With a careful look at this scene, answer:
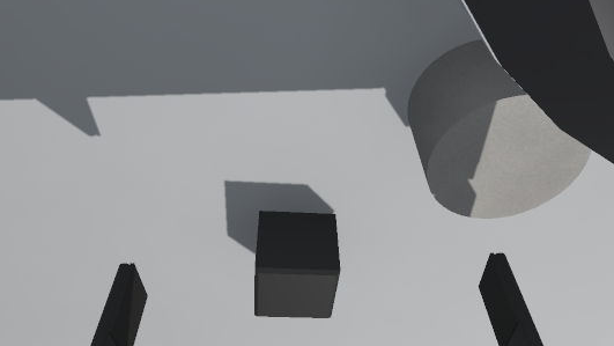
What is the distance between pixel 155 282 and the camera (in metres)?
0.21

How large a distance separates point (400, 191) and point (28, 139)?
0.13 meters

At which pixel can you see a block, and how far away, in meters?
(296,265), 0.165 meters

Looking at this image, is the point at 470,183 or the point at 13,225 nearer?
the point at 470,183

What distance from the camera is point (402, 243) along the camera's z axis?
20.0cm

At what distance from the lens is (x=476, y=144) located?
0.411 ft

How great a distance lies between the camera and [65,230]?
7.52 inches

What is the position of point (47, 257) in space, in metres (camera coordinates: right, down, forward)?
(-0.110, 0.036, 0.202)

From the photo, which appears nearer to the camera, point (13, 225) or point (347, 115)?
point (347, 115)

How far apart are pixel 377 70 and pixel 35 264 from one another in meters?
0.17

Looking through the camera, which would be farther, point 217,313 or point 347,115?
point 217,313

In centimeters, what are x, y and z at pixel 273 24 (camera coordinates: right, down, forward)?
(-1.0, -4.2, 13.5)

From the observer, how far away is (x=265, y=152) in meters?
0.17

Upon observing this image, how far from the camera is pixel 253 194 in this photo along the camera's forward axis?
0.18 meters

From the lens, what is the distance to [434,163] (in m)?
0.13

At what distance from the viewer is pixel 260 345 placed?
0.25m

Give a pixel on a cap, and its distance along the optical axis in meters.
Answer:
[487, 138], 0.124 meters

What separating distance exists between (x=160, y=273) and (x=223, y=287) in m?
0.03

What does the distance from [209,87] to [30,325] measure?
0.17 meters
